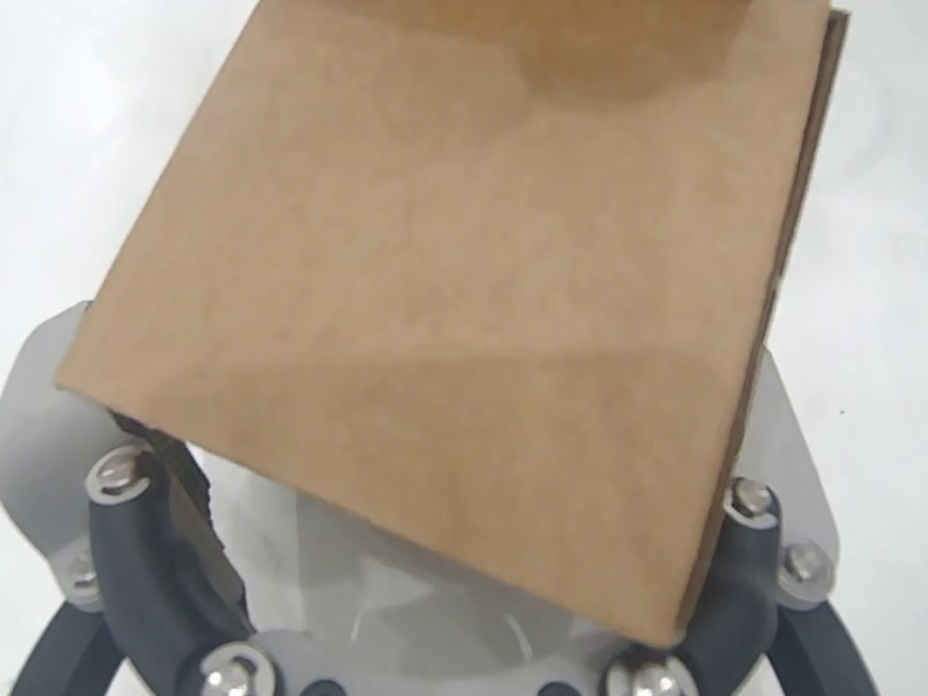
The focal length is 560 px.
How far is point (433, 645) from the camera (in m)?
0.123
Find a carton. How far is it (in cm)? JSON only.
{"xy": [454, 257], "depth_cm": 6.8}
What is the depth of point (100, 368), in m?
0.071
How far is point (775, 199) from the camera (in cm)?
6.5
